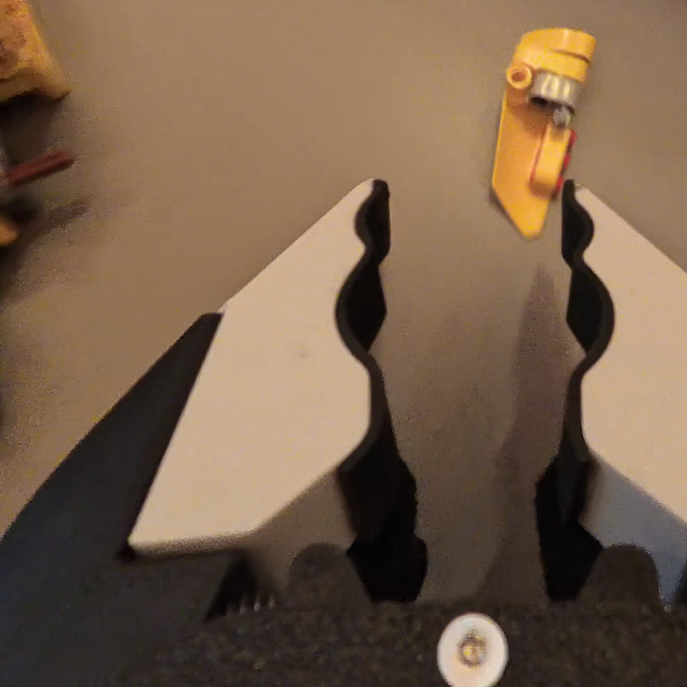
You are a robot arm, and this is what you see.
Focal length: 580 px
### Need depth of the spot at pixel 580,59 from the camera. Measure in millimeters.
Maybe 154 millimeters.

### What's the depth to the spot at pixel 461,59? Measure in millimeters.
Around 175 millimeters.

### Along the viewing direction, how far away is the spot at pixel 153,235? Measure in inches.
The depth is 7.1 inches.

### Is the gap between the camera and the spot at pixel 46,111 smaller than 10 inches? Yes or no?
Yes

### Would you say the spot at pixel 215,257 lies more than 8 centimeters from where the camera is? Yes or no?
Yes

